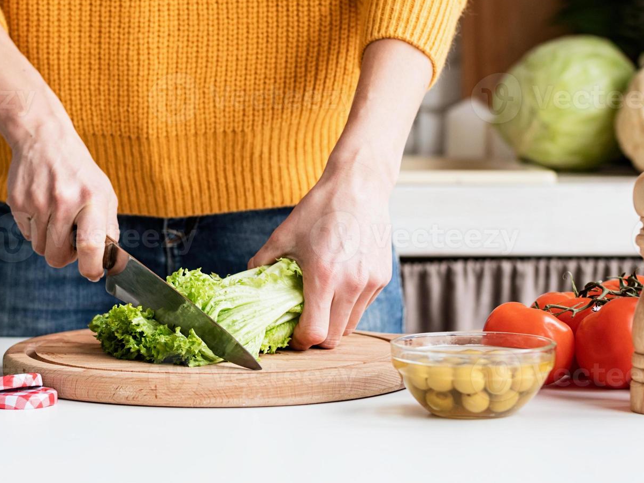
Q: What is the true length of the glass bowl of green olives near (473, 370), not its size in pixels? Report lengths in cm. Round it. Say it as you would aloud.
A: Twelve centimetres
Q: please estimate depth for the kitchen knife near (169, 304)
Report lengths in cm. Round it. Say it as you would aloud.
A: One hundred forty centimetres
Q: how far away is the kitchen knife near (169, 304) from the glass bowl of green olives near (473, 370)
Report lengths in cm. Round it. Say it as you would aloud.
A: Thirty centimetres
